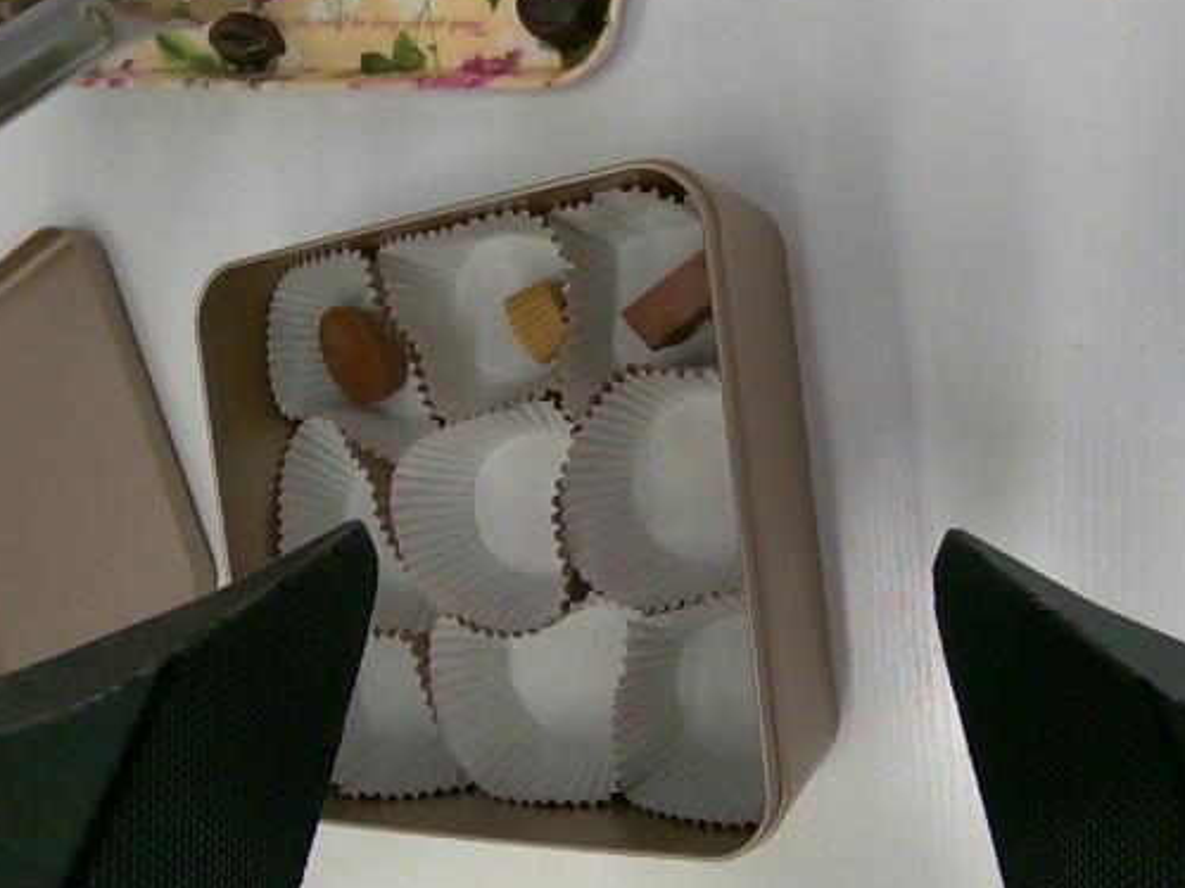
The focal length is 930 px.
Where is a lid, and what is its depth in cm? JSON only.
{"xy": [55, 535], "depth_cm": 43.0}
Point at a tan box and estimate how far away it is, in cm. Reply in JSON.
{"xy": [746, 250], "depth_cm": 24.7}
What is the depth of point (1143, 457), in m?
0.24
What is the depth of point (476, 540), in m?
0.33
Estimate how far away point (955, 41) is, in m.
0.26
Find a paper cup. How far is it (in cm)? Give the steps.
Location: (647, 487)
Opposite edges: (632, 376), (659, 608)
Size in the image = sqrt((659 - 632)^2 + (608 - 376)^2) = 234 px
Physical size: about 7.0 cm
Depth = focal length * physical size / size in the image = 930 * 7.0 / 234 = 27.8 cm
